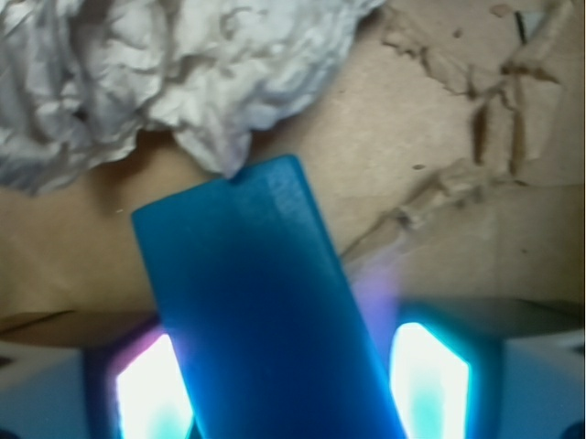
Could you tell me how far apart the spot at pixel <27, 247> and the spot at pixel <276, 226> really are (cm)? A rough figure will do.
6 cm.
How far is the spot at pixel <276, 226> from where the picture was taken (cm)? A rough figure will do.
5 cm.
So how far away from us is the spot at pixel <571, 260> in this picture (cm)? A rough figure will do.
6 cm.
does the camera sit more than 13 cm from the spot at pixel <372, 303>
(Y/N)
N.
